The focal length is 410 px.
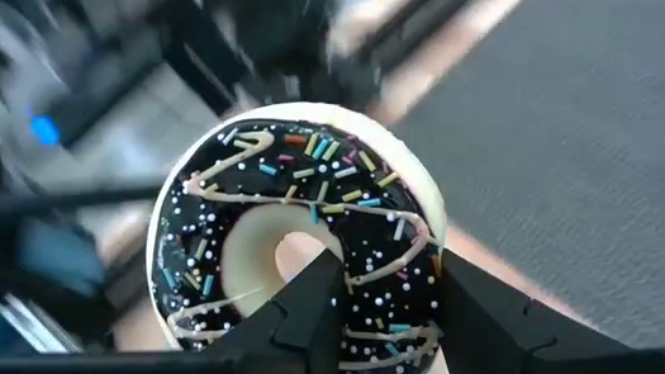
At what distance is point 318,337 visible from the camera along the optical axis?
0.065 metres

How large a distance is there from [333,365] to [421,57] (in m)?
0.465

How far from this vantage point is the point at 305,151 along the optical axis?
0.309 feet

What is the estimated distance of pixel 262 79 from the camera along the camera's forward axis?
44.3 centimetres

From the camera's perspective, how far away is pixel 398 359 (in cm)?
9.0

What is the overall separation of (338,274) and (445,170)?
313 millimetres

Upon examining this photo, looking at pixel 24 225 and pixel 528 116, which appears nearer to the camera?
pixel 528 116

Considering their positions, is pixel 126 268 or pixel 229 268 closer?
pixel 229 268

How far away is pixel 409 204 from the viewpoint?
0.290ft

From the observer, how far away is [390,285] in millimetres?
88

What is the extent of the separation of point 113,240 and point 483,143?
48.3 centimetres

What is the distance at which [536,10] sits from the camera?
17.50 inches

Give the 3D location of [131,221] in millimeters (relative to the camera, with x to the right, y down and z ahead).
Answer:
(-274, 47, 567)

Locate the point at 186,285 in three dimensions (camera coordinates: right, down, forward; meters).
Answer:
(-0.036, 0.024, 0.102)

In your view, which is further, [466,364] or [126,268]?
[126,268]

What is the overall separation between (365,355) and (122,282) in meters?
0.481

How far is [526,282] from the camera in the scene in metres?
0.290
